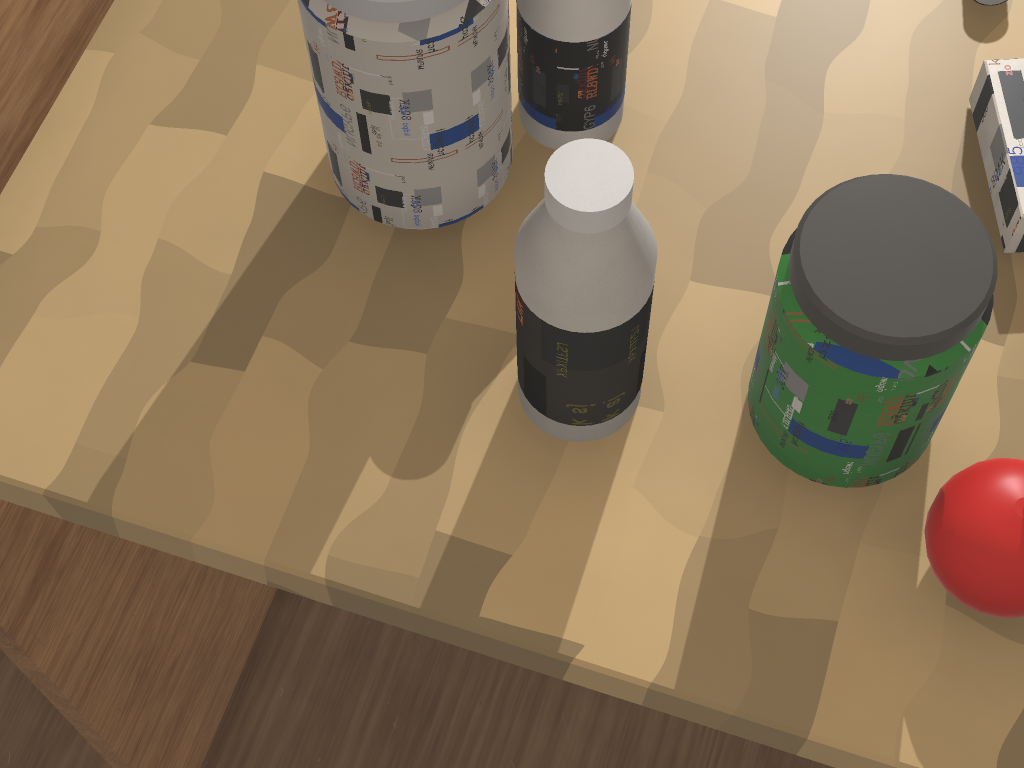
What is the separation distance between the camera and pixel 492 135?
26.12 inches

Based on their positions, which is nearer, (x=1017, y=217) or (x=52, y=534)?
(x=1017, y=217)

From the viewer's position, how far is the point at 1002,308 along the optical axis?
0.679m

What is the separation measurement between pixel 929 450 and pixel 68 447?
355mm

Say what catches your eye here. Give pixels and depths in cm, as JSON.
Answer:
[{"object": "bottle", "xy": [583, 295], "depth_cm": 55.4}]

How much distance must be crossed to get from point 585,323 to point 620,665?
13.7 cm

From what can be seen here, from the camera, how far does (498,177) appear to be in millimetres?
695

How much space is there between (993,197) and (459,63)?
0.834 ft

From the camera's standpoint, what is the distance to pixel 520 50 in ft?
2.241

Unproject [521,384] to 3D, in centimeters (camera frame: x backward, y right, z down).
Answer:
(-64.3, 0.4, 0.0)

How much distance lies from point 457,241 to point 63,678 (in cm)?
42.0

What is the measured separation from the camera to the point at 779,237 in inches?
27.46

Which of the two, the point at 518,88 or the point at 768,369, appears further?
the point at 518,88

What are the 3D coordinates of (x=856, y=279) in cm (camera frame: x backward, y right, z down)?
(-54.8, 11.9, -3.6)

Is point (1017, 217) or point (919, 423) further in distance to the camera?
point (1017, 217)

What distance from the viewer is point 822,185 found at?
2.330 feet

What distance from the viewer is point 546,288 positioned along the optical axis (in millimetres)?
558

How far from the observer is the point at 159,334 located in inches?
26.75
